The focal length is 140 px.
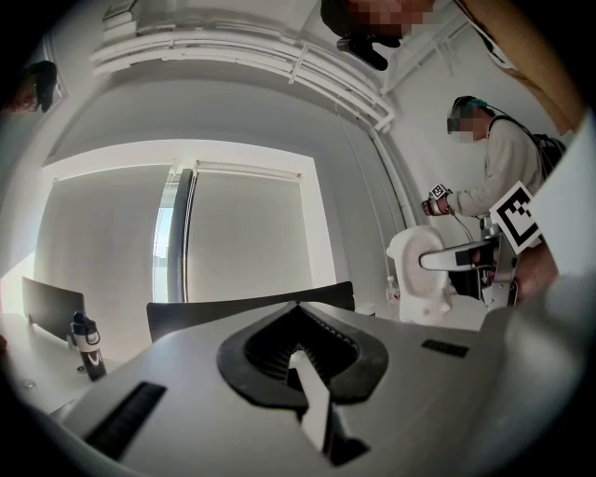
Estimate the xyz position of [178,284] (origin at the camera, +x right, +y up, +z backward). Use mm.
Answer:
(-596, -240, -563)

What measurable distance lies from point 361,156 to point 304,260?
1188 millimetres

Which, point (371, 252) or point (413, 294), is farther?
point (371, 252)

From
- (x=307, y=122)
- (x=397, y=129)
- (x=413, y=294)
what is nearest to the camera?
(x=413, y=294)

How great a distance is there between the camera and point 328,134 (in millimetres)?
1069

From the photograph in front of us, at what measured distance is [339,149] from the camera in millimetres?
1065

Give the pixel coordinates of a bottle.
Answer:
[86, 340]

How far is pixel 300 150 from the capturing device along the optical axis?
32.49 inches

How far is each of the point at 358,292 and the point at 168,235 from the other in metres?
1.095

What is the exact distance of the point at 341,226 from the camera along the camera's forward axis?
2.655 ft

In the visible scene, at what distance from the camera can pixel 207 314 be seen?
36.4 centimetres

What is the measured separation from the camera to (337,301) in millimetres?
547

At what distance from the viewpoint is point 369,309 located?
492 millimetres

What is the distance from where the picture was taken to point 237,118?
0.706 m

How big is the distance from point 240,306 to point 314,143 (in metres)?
1.117

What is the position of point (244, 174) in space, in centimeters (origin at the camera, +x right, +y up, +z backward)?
(-33.3, 39.6, -81.8)

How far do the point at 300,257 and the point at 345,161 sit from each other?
865mm

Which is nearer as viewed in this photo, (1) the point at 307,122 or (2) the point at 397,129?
(1) the point at 307,122
